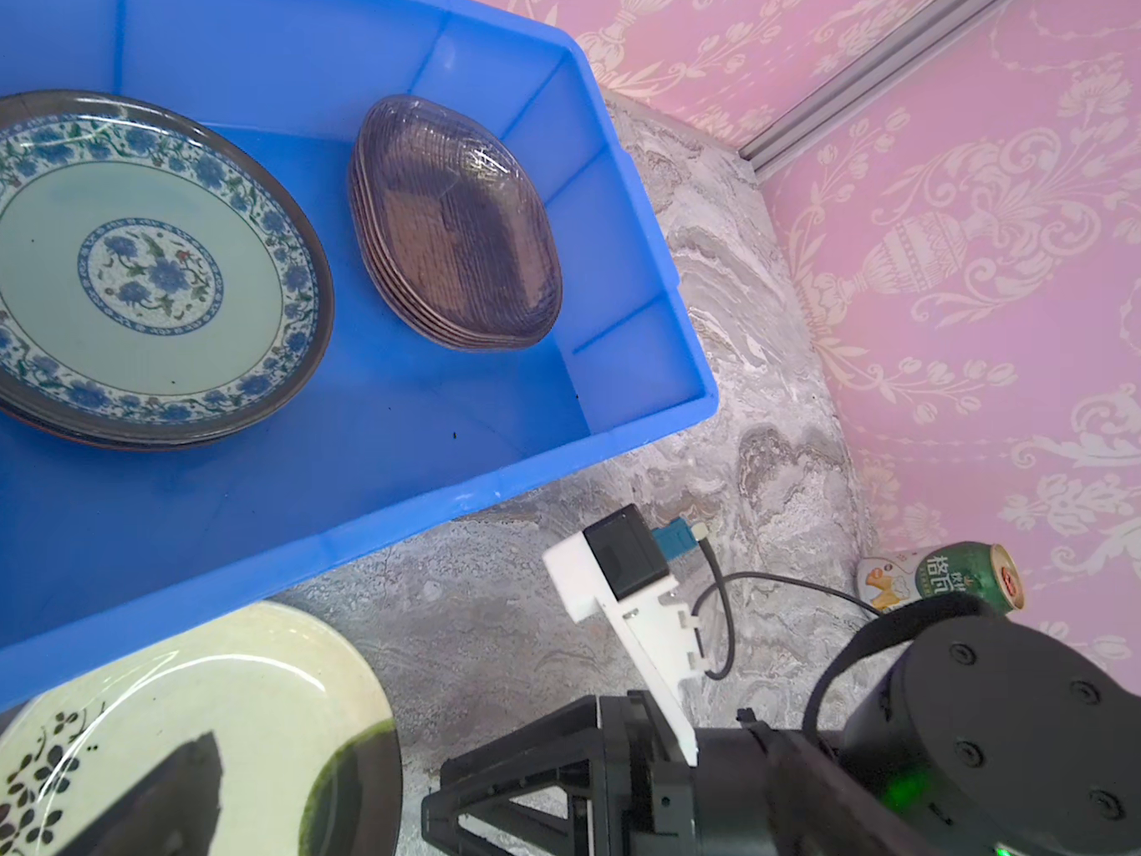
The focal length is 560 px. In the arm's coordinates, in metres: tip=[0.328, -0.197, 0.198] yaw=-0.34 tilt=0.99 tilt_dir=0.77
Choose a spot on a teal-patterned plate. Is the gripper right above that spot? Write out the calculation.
Teal-patterned plate: pixel (122, 272)
Spot straight below the gripper: (236, 720)
Offset right in the picture ≈ -0.075 m
Offset up in the picture ≈ 0.162 m
Picture right, in the arm's axes = (cos(yaw), sin(yaw)) = (cos(-0.34), sin(-0.34)) = (0.943, -0.333)
Picture up, in the arm's axes = (-sin(yaw), cos(yaw)) = (0.333, 0.943)
Move = offset right × picture right + offset up × picture up = -0.075 × (0.943, -0.333) + 0.162 × (0.333, 0.943) = (-0.017, 0.178) m
New position = tip + move = (0.328, -0.197) + (-0.017, 0.178) = (0.311, -0.019) m
Distance to move = √((-0.017)² + 0.178²) = 0.179 m
Lined up (within 0.02 m)? 0.179 ≥ 0.02, so no
